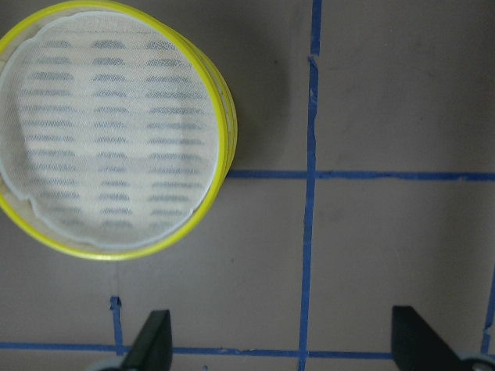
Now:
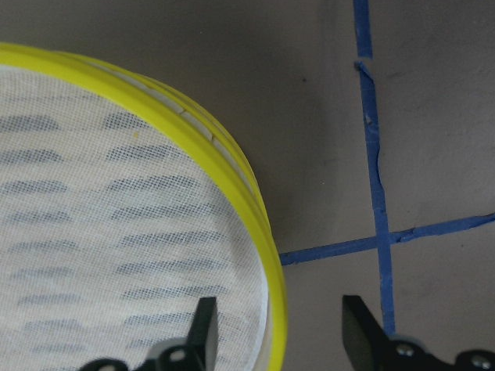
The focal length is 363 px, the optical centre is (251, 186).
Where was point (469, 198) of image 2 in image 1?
[371, 158]
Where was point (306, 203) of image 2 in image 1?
[265, 139]
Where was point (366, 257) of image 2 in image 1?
[298, 184]
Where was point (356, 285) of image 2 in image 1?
[289, 202]
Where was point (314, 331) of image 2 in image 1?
[257, 228]
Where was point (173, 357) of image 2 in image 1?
on the gripper
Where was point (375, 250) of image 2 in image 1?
[305, 180]
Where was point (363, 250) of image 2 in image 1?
[297, 178]
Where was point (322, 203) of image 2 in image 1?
[275, 141]
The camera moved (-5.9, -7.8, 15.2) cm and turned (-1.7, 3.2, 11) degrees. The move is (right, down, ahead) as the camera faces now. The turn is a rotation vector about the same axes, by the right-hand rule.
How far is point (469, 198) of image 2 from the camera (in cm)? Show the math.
Same point in image 1: (371, 158)
Lens distortion: small
With the camera's turn undone = (371, 158) rotated by (1.7, -3.2, -11) degrees = (341, 128)
Parallax in x = 341 - 469 = -128 px
Pixels from centre = 341 - 251 = 90 px
Depth = (focal length × move right - pixels from centre × move ahead) / parallax = (363 × (-5.9) - 90 × 15.2) / (-128) = (-2141.7 - 1368) / (-128) = -3509.7 / (-128) = 27.4 cm
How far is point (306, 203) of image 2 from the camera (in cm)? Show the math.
Same point in image 1: (265, 139)
Lens distortion: small
With the camera's turn undone = (265, 139) rotated by (1.7, -3.2, -11) degrees = (235, 128)
Parallax in y = 128 - 203 = -75 px
Pixels from centre = 128 - 186 = -58 px
Depth = (focal length × move down - pixels from centre × move ahead) / parallax = (363 × (-7.8) - (-58) × 15.2) / (-75) = (-2831.4 - (-881.6)) / (-75) = -1949.8 / (-75) = 26.0 cm
